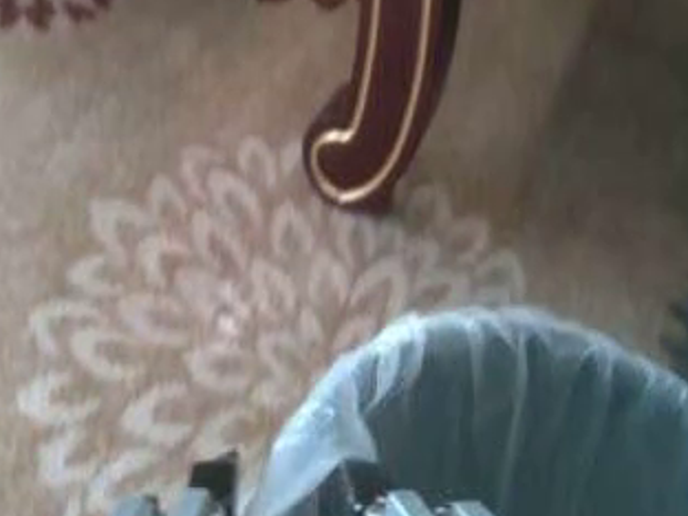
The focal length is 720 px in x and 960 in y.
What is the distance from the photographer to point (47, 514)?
18.64 inches

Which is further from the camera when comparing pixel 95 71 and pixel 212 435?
pixel 95 71

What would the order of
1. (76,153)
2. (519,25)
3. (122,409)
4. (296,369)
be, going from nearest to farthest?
1. (122,409)
2. (296,369)
3. (76,153)
4. (519,25)

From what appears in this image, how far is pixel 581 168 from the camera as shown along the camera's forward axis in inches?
32.62

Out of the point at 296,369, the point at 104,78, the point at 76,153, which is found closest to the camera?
the point at 296,369

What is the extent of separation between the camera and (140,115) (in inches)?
27.73

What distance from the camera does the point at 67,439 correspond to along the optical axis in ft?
1.659

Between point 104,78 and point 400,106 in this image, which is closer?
point 400,106

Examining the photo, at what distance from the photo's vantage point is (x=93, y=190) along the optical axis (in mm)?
637

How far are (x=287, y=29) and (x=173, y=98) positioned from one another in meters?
0.171

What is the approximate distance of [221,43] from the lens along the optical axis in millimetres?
796

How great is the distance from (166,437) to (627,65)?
2.382 ft

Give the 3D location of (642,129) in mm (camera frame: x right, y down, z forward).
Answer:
(350, -116, 904)

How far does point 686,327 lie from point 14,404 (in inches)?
24.26

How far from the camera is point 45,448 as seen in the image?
0.498m

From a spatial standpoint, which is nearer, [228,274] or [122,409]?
[122,409]

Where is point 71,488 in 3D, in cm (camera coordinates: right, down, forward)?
(-19.3, 12.2, 48.9)

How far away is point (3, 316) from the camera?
0.543 m

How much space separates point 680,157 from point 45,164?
2.333 ft

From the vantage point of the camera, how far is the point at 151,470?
0.513 meters

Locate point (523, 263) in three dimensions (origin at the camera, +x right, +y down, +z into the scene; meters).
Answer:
(0.171, 0.003, 0.729)

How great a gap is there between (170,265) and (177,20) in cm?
27.5

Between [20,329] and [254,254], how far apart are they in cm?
21.0
